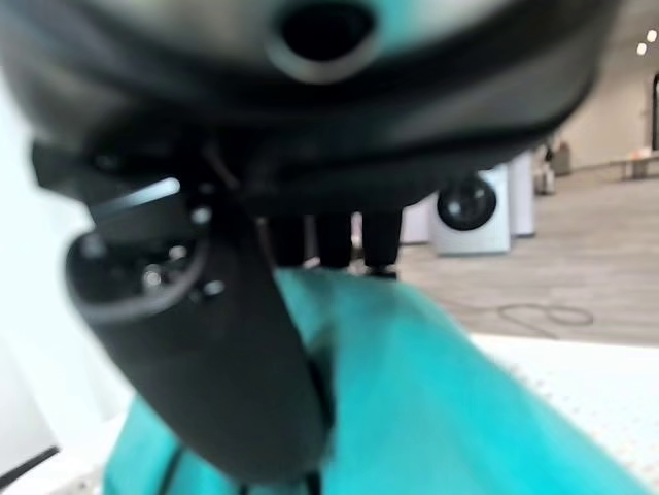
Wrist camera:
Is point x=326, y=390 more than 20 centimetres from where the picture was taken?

No.

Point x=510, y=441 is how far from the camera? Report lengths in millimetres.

74 millimetres.

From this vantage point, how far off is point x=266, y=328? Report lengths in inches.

2.5 inches.

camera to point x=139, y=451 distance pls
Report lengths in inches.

3.8 inches.

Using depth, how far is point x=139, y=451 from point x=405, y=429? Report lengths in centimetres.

8.2 centimetres.

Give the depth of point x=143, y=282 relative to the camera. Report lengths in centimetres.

5.5 centimetres.

